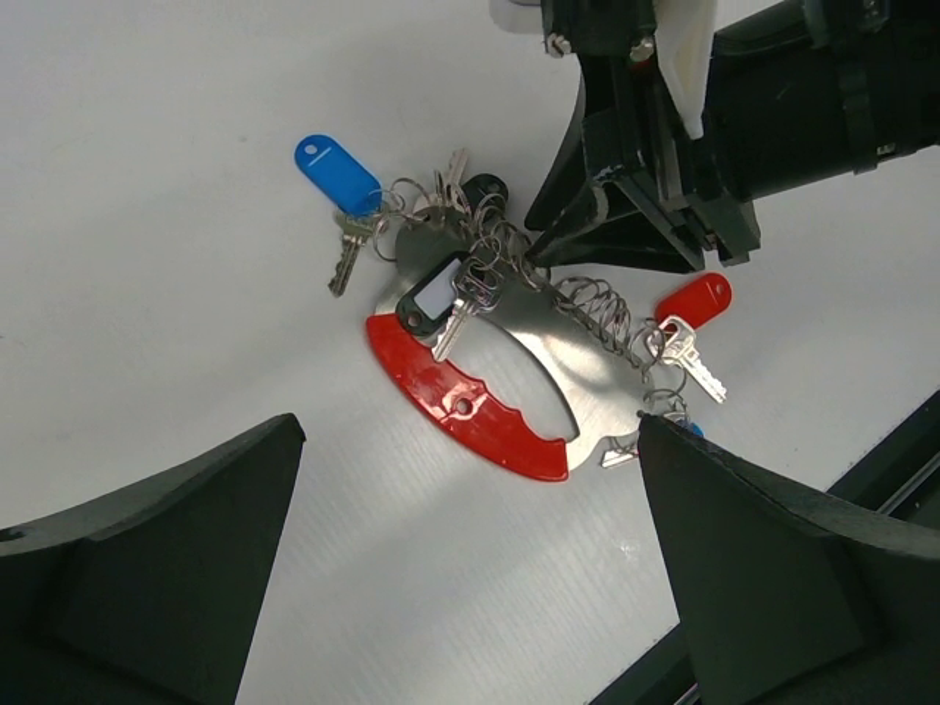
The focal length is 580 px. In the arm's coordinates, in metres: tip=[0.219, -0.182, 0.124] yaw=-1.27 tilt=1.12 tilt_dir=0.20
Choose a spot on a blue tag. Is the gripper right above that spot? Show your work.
Blue tag: pixel (328, 165)
Spot straight below the gripper: (401, 462)
Offset right in the picture: about -0.039 m
Offset up in the picture: about 0.140 m
Picture right, in the arm's axes = (cos(yaw), sin(yaw)) = (cos(-1.27), sin(-1.27)) = (0.296, -0.955)
Picture up, in the arm's axes = (-sin(yaw), cos(yaw)) = (0.955, 0.296)
Move = offset right * picture right + offset up * picture up = -0.039 * (0.296, -0.955) + 0.140 * (0.955, 0.296) = (0.122, 0.079) m
New position = tip + move = (0.219, -0.182) + (0.122, 0.079) = (0.341, -0.103) m
Length of the move = sqrt(0.122^2 + 0.079^2) = 0.145 m
Lined up (within 0.02 m)? 0.145 >= 0.02, so no
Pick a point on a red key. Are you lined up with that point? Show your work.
Red key: pixel (702, 300)
Spot straight below the gripper: (401, 462)
Offset right in the picture: about 0.155 m
Offset up in the picture: about 0.085 m
Picture right, in the arm's axes = (cos(yaw), sin(yaw)) = (cos(-1.27), sin(-1.27)) = (0.296, -0.955)
Picture up, in the arm's axes = (-sin(yaw), cos(yaw)) = (0.955, 0.296)
Move = offset right * picture right + offset up * picture up = 0.155 * (0.296, -0.955) + 0.085 * (0.955, 0.296) = (0.127, -0.123) m
New position = tip + move = (0.219, -0.182) + (0.127, -0.123) = (0.346, -0.305) m
Length of the move = sqrt(0.127^2 + (-0.123)^2) = 0.177 m
Lined up (within 0.02 m)? 0.177 >= 0.02, so no
